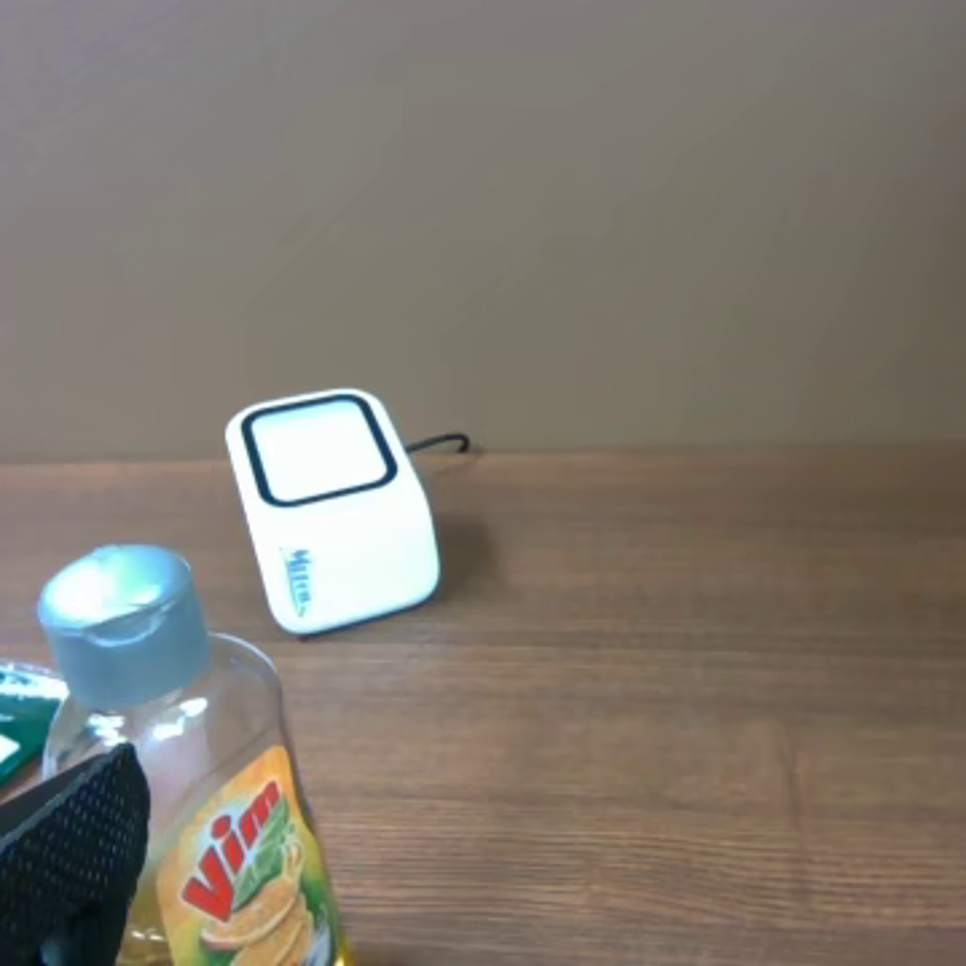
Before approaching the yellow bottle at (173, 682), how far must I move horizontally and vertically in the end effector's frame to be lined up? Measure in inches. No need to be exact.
Left by 3 in, down by 2 in.
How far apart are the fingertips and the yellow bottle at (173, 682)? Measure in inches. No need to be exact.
About 5 in.
